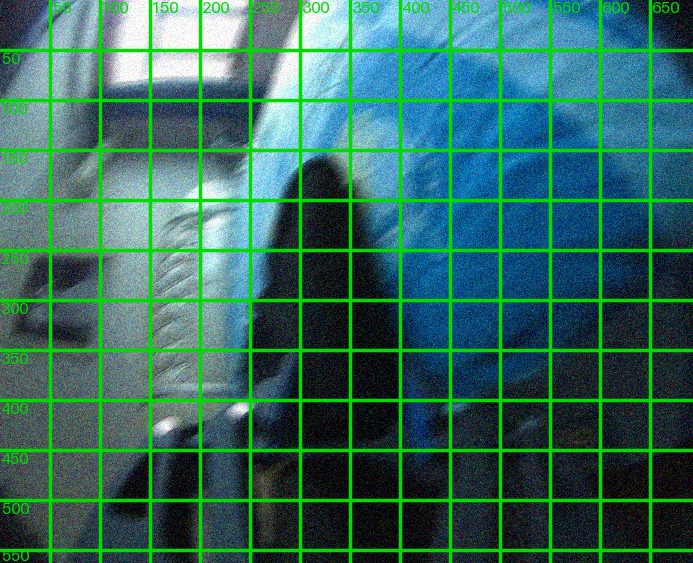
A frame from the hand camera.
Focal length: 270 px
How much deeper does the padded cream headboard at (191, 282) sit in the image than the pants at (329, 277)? Roughly 126 cm
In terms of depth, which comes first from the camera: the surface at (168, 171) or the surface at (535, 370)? The surface at (535, 370)
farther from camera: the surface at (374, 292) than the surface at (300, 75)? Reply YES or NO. NO
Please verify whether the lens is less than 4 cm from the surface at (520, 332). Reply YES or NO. NO
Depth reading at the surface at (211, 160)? Roughly 223 cm
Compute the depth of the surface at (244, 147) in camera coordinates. Roughly 226 cm
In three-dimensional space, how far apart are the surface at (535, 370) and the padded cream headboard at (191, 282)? Roughly 166 cm
